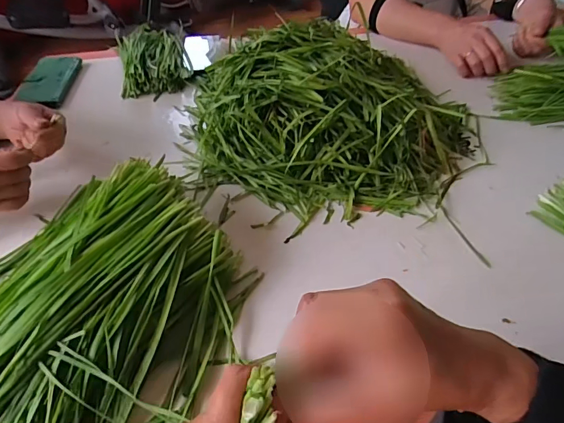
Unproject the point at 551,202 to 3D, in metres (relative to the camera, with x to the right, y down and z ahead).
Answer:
(0.343, -0.011, 0.538)

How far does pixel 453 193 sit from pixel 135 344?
43.5 centimetres

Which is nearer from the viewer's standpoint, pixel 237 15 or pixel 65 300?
pixel 65 300

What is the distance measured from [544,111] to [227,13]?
94.49 inches

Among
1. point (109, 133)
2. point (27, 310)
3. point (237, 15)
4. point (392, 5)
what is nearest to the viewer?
point (27, 310)

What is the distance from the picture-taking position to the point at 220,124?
0.60m

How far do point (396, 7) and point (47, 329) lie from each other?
2.745ft

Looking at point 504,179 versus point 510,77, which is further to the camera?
point 510,77

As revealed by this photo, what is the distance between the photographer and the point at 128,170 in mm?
486

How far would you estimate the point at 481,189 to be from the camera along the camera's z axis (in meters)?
0.57

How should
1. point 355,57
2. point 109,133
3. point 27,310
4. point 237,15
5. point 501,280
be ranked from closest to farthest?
point 27,310
point 501,280
point 355,57
point 109,133
point 237,15

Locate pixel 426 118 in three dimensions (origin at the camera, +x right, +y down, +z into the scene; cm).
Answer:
(20.0, -12.9, 58.8)

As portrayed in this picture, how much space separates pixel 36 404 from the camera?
363 millimetres

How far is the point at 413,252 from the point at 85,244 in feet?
1.20

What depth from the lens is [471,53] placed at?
74.7cm

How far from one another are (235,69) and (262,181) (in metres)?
0.18

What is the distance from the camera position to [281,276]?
49.0 centimetres

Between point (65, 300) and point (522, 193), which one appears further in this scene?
point (522, 193)

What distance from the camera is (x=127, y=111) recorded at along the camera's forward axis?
2.421ft

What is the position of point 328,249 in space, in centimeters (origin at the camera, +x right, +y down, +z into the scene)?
(5.6, 4.6, 51.5)

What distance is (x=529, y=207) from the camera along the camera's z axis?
0.54 meters

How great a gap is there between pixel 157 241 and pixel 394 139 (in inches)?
13.53

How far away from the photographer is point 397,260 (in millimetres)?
501
